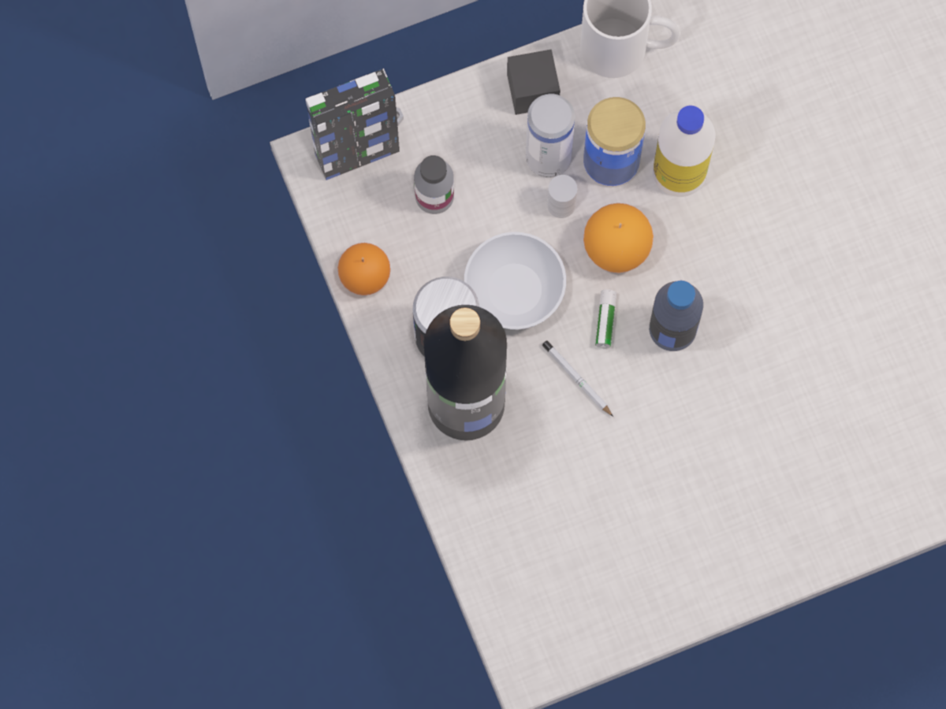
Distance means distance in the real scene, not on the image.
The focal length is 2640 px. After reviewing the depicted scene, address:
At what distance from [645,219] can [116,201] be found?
3.374 feet

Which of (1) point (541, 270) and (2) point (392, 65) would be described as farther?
(2) point (392, 65)

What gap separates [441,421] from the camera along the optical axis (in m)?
2.937

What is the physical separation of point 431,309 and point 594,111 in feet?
0.965

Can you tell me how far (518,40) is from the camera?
381.1 centimetres

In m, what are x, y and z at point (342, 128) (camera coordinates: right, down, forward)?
(-0.145, -0.253, 2.938)

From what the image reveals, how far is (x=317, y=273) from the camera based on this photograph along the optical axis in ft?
12.174

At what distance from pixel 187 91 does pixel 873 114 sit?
112.8 centimetres

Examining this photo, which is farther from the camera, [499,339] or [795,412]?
[795,412]

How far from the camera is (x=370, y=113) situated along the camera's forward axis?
115.35 inches

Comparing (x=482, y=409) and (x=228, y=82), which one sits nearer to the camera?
(x=482, y=409)

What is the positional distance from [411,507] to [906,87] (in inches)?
37.16

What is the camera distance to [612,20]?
312.2 cm

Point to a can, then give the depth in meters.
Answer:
[613,141], 2.952 meters

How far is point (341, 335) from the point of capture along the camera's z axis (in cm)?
368.5

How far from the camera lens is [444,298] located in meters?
2.913

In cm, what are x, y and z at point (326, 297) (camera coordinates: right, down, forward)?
(-20.5, -8.0, 370.1)

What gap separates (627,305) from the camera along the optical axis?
9.926ft
